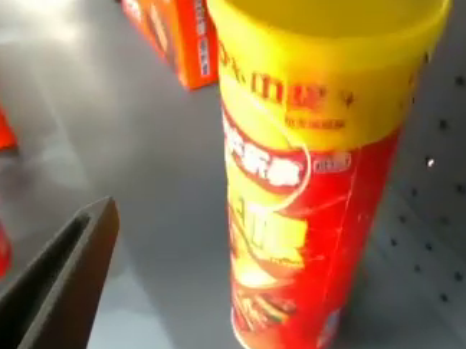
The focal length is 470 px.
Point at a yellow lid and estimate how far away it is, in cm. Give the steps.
Position in the image: (358, 19)
Opposite edges: (215, 19), (445, 19)
Size in pixels = 445 - 215 = 230 px
True size ≈ 6.1 cm
Distance = focal length · true size / size in pixels = 470 · 6.1 / 230 = 12.5 cm
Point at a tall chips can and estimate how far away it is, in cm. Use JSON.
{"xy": [330, 33], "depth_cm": 11.8}
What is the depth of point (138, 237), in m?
0.339
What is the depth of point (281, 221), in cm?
17.7
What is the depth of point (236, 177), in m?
0.178
